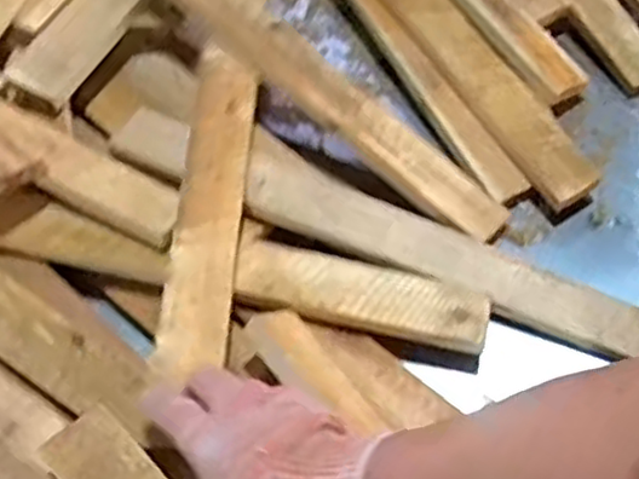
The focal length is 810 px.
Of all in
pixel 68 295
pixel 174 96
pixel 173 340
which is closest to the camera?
pixel 173 340

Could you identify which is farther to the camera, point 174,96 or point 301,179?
point 174,96

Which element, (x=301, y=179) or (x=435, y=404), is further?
(x=301, y=179)

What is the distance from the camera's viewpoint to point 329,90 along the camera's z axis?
73.7 cm

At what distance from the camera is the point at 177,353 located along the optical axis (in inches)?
23.67

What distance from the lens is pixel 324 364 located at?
62.5 cm

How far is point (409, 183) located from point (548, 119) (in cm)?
15.9

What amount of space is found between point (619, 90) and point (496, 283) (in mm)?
282

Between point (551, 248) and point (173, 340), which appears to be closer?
point (173, 340)

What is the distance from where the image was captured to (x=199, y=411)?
0.52 m

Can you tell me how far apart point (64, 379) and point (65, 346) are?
2.5 cm

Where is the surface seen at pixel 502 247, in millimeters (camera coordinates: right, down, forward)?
(163, 7, 702)

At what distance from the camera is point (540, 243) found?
2.336ft

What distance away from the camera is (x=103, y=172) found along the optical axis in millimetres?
713

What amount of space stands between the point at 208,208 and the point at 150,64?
219 millimetres

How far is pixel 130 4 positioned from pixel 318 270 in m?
0.32

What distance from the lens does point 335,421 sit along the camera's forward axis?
51.5cm

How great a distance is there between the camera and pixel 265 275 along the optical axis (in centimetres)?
66.7

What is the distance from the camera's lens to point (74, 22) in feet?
2.58

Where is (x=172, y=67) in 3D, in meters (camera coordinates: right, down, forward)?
(-0.138, -0.166, 0.826)

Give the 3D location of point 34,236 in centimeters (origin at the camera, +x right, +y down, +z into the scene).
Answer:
(-22.8, -0.1, 70.7)

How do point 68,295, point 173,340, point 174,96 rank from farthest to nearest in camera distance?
point 174,96, point 68,295, point 173,340

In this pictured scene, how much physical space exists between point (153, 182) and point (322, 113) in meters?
0.16
